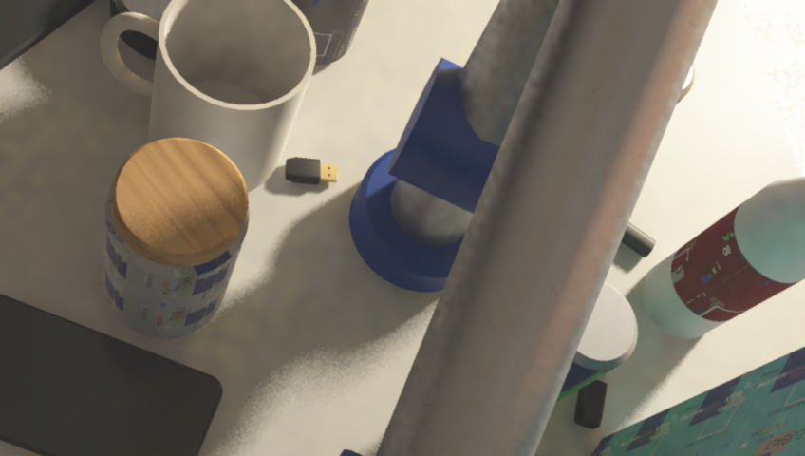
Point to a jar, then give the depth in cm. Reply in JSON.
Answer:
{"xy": [173, 236], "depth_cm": 47.7}

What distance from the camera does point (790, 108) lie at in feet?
5.66

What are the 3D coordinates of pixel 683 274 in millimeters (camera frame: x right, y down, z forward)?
(189, 31, 649)

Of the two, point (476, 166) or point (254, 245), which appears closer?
point (476, 166)

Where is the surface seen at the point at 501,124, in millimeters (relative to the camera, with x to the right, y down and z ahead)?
(53, -55, 518)

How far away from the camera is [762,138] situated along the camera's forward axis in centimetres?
79.3

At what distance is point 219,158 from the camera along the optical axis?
50.2cm

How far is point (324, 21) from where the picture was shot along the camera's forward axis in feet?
2.11

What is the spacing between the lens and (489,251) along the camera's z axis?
35.6 centimetres

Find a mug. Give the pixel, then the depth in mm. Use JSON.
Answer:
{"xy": [225, 69], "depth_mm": 653}

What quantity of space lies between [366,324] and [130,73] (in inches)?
8.67

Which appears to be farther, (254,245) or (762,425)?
(254,245)

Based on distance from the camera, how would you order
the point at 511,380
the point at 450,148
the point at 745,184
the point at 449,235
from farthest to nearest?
the point at 745,184 > the point at 449,235 > the point at 450,148 > the point at 511,380

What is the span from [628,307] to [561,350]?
7.33 inches

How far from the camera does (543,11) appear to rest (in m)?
0.47

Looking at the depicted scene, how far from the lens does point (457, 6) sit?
75.8cm

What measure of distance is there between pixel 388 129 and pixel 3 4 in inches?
10.65

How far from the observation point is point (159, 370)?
570 millimetres

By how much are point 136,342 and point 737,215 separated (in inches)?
14.85
